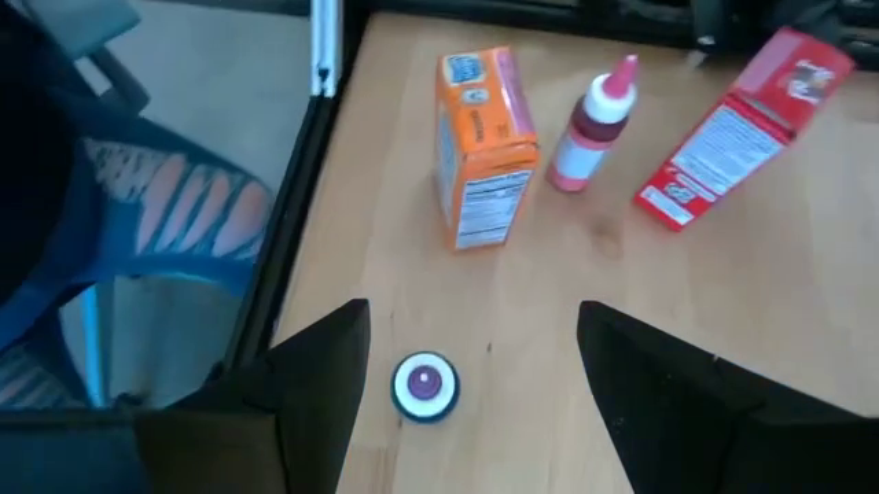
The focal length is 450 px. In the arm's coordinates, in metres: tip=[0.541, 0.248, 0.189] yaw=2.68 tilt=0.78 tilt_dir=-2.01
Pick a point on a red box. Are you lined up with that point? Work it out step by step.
Red box: pixel (798, 69)
Where the gripper would land, going straight down: (460, 398)
Offset right in the picture ≈ 0.179 m
Offset up in the picture ≈ 0.156 m
Picture right, in the arm's axes = (cos(yaw), sin(yaw)) = (cos(2.68), sin(2.68)) = (-0.895, 0.445)
Picture up, in the arm's axes = (-sin(yaw), cos(yaw)) = (-0.445, -0.895)
Move = offset right × picture right + offset up × picture up = 0.179 × (-0.895, 0.445) + 0.156 × (-0.445, -0.895) = (-0.230, -0.060) m
New position = tip + move = (0.541, 0.248) + (-0.230, -0.060) = (0.311, 0.188) m
Distance to move = √((-0.230)² + (-0.060)²) = 0.238 m
Lined up (within 0.02 m)? 0.238 ≥ 0.02, so no
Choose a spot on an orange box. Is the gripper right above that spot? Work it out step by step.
Orange box: pixel (486, 136)
Where the gripper would land, going straight down: (460, 398)
Offset right in the picture ≈ 0.011 m
Offset up in the picture ≈ 0.110 m
Picture right, in the arm's axes = (cos(yaw), sin(yaw)) = (cos(2.68), sin(2.68)) = (-0.895, 0.445)
Picture up, in the arm's axes = (-sin(yaw), cos(yaw)) = (-0.445, -0.895)
Move = offset right × picture right + offset up × picture up = 0.011 × (-0.895, 0.445) + 0.110 × (-0.445, -0.895) = (-0.059, -0.094) m
New position = tip + move = (0.541, 0.248) + (-0.059, -0.094) = (0.482, 0.154) m
Distance to move = √((-0.059)² + (-0.094)²) = 0.111 m
Lined up (within 0.02 m)? 0.111 ≥ 0.02, so no
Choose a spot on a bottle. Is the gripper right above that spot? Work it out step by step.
Bottle: pixel (599, 115)
Where the gripper would land, going straight down: (460, 398)
Offset right in the picture ≈ 0.085 m
Offset up in the picture ≈ 0.156 m
Picture right, in the arm's axes = (cos(yaw), sin(yaw)) = (cos(2.68), sin(2.68)) = (-0.895, 0.445)
Picture up, in the arm's axes = (-sin(yaw), cos(yaw)) = (-0.445, -0.895)
Move = offset right × picture right + offset up × picture up = 0.085 × (-0.895, 0.445) + 0.156 × (-0.445, -0.895) = (-0.145, -0.102) m
New position = tip + move = (0.541, 0.248) + (-0.145, -0.102) = (0.396, 0.146) m
Distance to move = √((-0.145)² + (-0.102)²) = 0.177 m
Lined up (within 0.02 m)? 0.177 ≥ 0.02, so no
